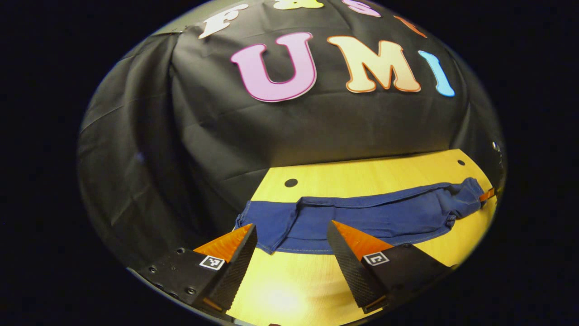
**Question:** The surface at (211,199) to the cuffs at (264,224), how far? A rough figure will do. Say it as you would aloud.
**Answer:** Five hundred twenty-one millimetres.

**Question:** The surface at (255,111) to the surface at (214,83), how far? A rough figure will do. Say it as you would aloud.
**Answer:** Two hundred twenty-four millimetres.

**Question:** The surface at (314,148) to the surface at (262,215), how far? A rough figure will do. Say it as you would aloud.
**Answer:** Three hundred twenty-two millimetres.

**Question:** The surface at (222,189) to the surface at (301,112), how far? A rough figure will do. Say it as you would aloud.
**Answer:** Six hundred forty-three millimetres.

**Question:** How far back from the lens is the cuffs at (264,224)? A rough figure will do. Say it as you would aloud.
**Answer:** Three hundred seventy-one millimetres.

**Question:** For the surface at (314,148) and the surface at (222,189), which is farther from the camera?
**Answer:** The surface at (222,189).

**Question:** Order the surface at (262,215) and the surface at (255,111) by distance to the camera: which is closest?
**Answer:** The surface at (262,215).

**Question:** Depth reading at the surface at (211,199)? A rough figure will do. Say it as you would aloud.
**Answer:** Seven hundred twenty-seven millimetres.

